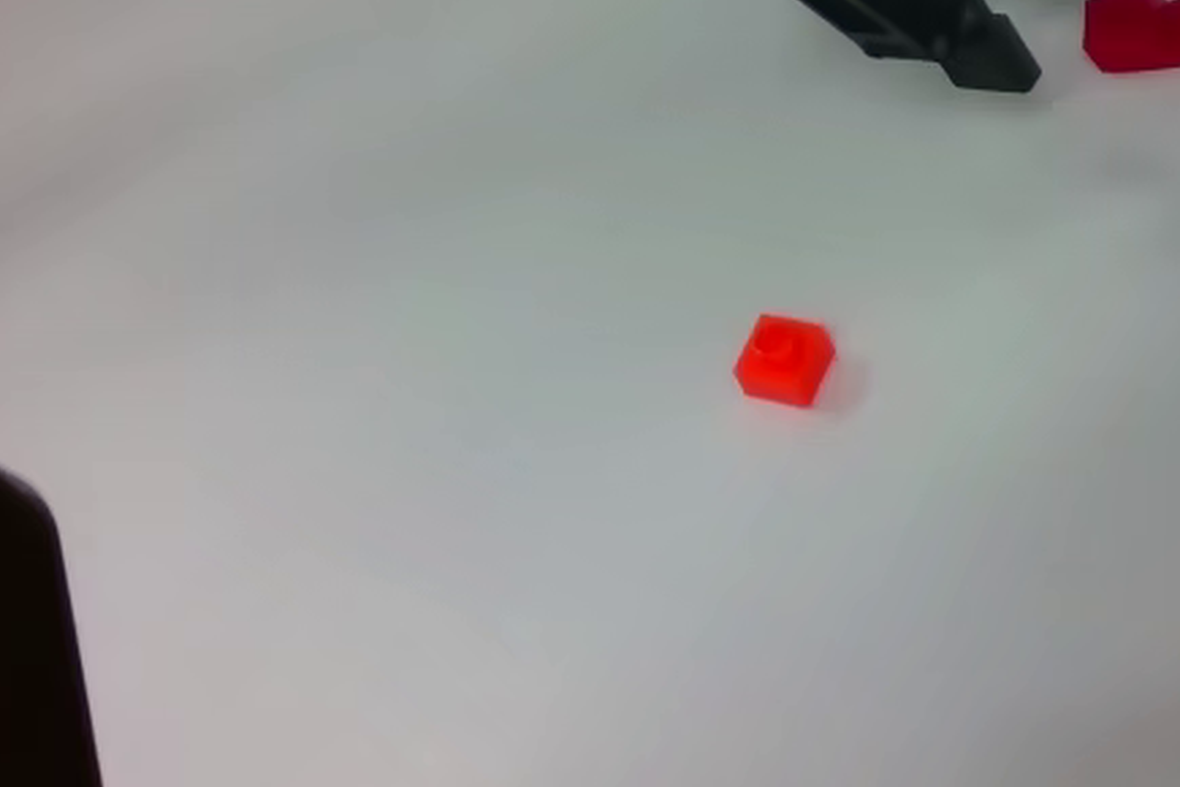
open gripper how much for the small red block near 788,359 (cm)? Round it.
Answer:
I'd estimate 2 centimeters.
Quick one: depth of the small red block near 788,359 (cm)? Round it.
Answer:
About 34 centimeters from the camera.
